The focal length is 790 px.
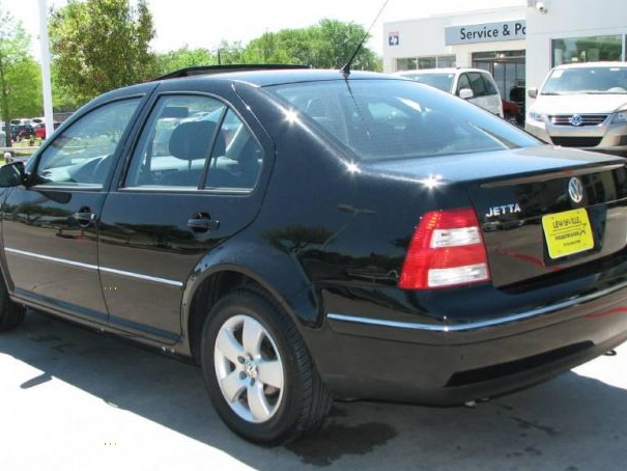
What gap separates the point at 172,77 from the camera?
175 inches

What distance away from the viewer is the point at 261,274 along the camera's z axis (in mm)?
3324

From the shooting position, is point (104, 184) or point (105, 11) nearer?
point (104, 184)

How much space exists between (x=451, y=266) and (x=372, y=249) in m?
0.31

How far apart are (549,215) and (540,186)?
0.12 meters

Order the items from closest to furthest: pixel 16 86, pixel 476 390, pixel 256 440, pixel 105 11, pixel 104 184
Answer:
pixel 476 390
pixel 256 440
pixel 104 184
pixel 105 11
pixel 16 86

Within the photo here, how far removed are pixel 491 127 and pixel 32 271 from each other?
9.40 ft

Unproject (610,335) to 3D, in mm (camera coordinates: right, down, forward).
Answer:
(1287, 433, 3424)

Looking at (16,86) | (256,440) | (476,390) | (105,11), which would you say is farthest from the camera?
(16,86)

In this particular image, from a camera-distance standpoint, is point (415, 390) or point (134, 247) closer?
point (415, 390)

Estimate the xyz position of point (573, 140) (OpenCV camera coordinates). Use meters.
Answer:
(4.49, -1.64, 13.67)

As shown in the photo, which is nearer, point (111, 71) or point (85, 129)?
point (85, 129)

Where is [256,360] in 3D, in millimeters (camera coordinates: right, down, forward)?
(-251, 550, 3486)

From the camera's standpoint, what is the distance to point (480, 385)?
9.72ft

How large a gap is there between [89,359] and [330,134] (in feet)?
8.11

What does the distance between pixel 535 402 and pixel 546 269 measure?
1090mm

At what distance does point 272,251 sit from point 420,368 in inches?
31.9

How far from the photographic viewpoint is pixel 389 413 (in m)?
3.98

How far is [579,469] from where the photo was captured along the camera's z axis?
325 centimetres

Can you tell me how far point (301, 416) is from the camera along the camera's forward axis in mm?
3351

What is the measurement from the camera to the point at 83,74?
20.5m

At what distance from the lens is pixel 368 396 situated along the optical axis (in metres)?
3.16

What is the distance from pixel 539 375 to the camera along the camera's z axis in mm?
3090
